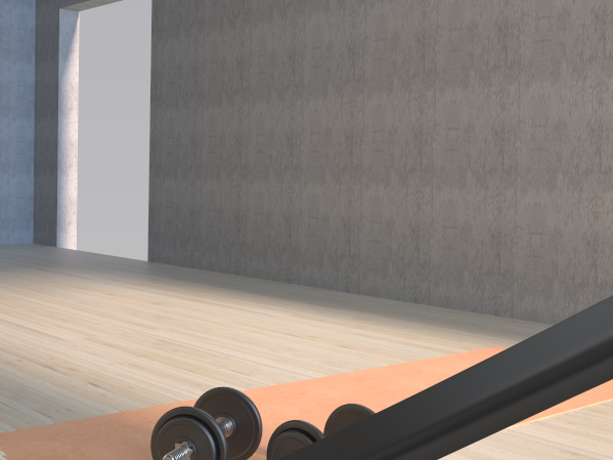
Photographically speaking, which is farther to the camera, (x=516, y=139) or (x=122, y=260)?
(x=122, y=260)

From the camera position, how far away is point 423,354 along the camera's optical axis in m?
3.46

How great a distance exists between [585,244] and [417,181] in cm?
101

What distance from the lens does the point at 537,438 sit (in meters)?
2.39

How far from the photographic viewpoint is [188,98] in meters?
6.30

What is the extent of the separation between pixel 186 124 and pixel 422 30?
2.13m

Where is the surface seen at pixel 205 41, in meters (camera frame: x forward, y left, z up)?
(6.15, 0.69, 1.29)

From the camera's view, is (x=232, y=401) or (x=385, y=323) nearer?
(x=232, y=401)

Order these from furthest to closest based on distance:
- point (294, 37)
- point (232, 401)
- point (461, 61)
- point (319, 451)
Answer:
1. point (294, 37)
2. point (461, 61)
3. point (232, 401)
4. point (319, 451)

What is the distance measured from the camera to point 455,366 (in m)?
3.26

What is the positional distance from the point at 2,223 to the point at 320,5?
3.98m

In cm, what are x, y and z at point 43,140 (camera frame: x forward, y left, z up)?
(791, 233, 79)

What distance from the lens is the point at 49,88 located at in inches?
307

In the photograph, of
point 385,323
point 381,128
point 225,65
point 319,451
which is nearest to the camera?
point 319,451

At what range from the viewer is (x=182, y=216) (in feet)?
20.9

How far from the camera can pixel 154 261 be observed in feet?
21.9

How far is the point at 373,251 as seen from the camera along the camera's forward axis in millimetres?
5075

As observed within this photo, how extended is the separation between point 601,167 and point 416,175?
1.04m

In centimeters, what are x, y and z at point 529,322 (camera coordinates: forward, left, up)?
(434, -104, -43)

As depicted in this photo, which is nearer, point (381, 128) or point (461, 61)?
point (461, 61)

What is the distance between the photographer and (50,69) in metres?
7.78

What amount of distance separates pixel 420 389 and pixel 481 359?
0.60 m

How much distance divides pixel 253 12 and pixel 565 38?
224cm
